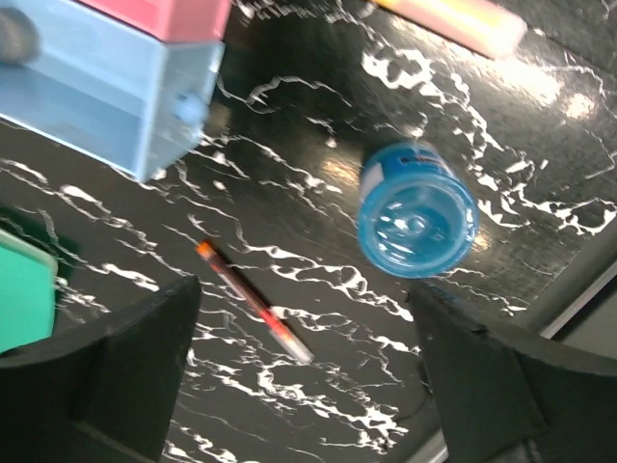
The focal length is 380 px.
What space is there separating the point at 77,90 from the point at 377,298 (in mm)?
273

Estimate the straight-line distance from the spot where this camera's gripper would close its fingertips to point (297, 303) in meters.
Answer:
0.18

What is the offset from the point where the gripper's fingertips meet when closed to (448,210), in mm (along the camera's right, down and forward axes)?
(75, -32, 49)

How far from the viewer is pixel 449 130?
247mm

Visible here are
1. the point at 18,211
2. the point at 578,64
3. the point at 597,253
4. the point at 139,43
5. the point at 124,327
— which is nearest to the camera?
the point at 124,327

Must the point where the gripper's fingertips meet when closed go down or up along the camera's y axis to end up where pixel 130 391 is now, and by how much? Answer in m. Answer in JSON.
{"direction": "down", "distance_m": 0.019}

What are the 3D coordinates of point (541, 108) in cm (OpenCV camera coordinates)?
(14.5, -7.9, 23.4)

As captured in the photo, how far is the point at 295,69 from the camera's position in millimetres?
243

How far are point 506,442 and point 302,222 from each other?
8.74 inches

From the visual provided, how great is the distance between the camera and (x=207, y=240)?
307mm

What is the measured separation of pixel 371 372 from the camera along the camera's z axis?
34.6cm

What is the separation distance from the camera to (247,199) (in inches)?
11.29

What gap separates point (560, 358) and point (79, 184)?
1.093ft

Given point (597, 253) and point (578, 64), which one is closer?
point (578, 64)

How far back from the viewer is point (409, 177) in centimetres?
19.4

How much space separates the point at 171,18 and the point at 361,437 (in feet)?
1.29

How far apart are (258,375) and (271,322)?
0.08 meters

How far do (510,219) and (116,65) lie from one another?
11.59 inches

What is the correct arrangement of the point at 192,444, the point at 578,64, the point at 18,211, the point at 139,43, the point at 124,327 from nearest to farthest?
the point at 124,327 < the point at 578,64 < the point at 139,43 < the point at 18,211 < the point at 192,444

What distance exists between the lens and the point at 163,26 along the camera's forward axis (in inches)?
6.79

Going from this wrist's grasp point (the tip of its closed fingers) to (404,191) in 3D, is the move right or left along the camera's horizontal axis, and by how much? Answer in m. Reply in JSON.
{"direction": "right", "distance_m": 0.051}

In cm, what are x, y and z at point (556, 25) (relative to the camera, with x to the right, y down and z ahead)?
(14.2, -12.1, 21.4)

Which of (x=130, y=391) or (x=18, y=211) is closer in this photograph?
(x=130, y=391)

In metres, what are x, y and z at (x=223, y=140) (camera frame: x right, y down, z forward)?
(-0.062, -0.068, 0.269)

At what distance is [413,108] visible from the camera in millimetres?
244

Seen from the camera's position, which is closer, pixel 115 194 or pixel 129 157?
pixel 129 157

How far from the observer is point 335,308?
0.32 m
